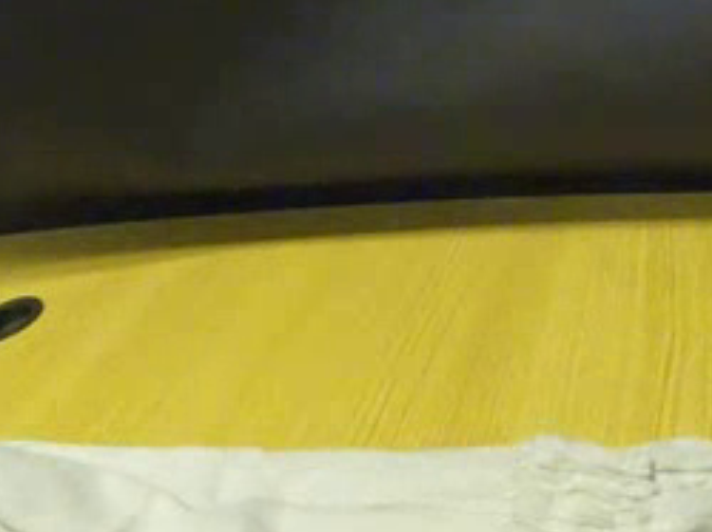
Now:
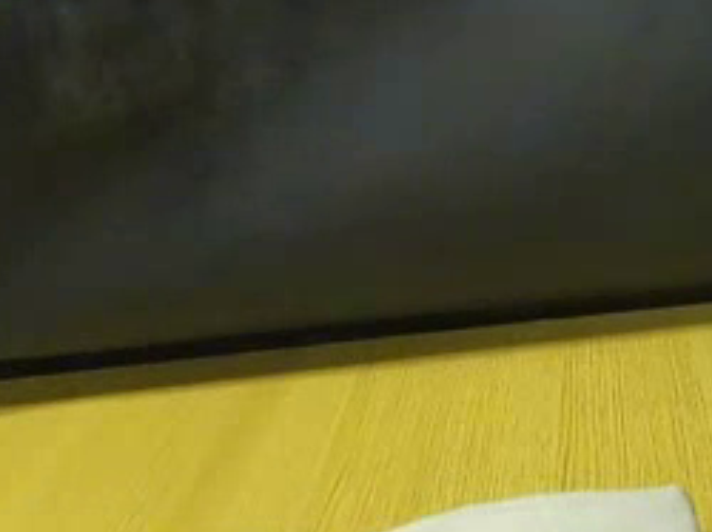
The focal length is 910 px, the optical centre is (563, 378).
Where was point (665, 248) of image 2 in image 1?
out of view
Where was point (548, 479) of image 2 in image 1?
out of view
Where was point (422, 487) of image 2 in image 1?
out of view
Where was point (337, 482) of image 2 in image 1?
[673, 359]
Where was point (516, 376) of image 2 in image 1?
out of view
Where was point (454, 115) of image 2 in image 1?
out of view
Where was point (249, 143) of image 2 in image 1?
out of view
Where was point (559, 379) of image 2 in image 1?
out of view
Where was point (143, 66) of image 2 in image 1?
out of view
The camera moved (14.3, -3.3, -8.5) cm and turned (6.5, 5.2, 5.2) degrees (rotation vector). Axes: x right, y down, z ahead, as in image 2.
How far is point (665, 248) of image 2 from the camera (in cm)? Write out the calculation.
Same point in image 1: out of view, so can't triangulate
Depth by eye: about 59.9 cm
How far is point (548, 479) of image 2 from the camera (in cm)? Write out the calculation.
Same point in image 1: out of view, so can't triangulate
Depth by eye: about 48.6 cm
